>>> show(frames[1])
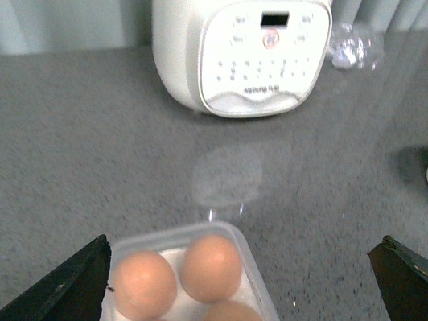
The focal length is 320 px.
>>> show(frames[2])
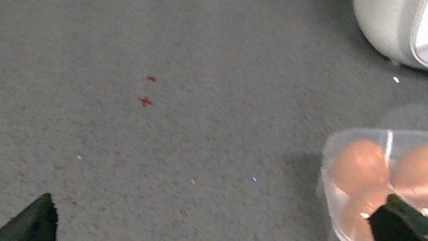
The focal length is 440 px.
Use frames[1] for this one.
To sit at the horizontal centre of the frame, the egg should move right.
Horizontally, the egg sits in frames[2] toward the right.
